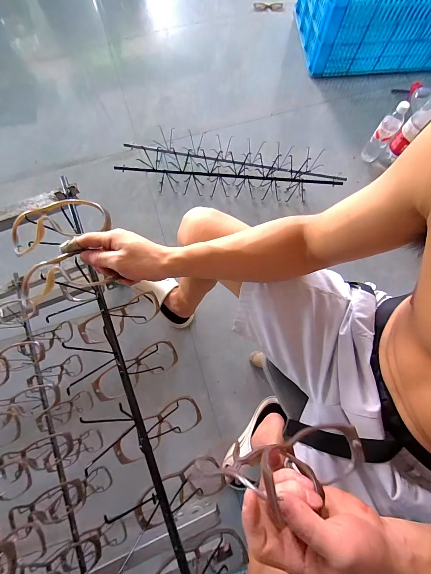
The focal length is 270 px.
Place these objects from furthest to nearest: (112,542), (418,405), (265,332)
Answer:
(112,542) > (265,332) > (418,405)

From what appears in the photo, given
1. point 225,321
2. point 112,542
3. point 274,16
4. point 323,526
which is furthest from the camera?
point 274,16

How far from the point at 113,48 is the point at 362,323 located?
142.9cm

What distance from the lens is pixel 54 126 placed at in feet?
3.198

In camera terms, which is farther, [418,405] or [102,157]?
[102,157]

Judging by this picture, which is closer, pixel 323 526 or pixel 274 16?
pixel 323 526

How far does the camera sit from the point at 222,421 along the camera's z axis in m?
0.742

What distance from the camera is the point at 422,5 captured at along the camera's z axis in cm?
94.5

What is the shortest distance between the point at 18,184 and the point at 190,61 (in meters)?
0.903

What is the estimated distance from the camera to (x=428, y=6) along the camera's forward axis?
0.951m

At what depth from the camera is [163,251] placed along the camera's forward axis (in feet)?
1.178

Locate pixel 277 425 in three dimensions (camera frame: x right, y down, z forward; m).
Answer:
(0.153, 0.341, 0.671)

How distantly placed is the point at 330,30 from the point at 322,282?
42.35 inches

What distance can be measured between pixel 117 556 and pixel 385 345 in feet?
2.077

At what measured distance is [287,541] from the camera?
223 mm

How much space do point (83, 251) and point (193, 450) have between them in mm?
595

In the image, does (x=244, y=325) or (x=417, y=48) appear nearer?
(x=244, y=325)

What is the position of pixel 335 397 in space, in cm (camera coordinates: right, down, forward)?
(19.3, 17.7, 43.6)

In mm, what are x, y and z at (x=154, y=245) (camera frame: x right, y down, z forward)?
(-78, -54, 358)

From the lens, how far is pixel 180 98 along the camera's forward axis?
1.001 meters

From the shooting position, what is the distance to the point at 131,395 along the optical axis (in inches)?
15.30

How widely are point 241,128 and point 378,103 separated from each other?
0.594 metres

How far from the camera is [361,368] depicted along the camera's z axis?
392mm
